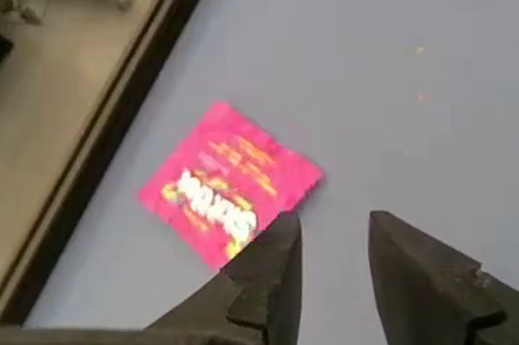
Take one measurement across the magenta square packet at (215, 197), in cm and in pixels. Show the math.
Actual size ≈ 7.3 cm
Opposite edges: (181, 236), (271, 137)
Size in pixels = √((271 − 181)² + (236 − 137)²) = 134 px
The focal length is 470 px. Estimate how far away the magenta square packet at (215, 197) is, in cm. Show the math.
Distance = focal length × actual size / size in pixels = 470 × 7.3 / 134 = 25.6 cm
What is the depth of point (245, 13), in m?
0.304
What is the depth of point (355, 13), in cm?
26.6
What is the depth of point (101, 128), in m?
0.294
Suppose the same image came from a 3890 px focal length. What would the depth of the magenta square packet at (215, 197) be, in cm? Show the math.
Distance = focal length × actual size / size in pixels = 3890 × 7.3 / 134 = 211.9 cm
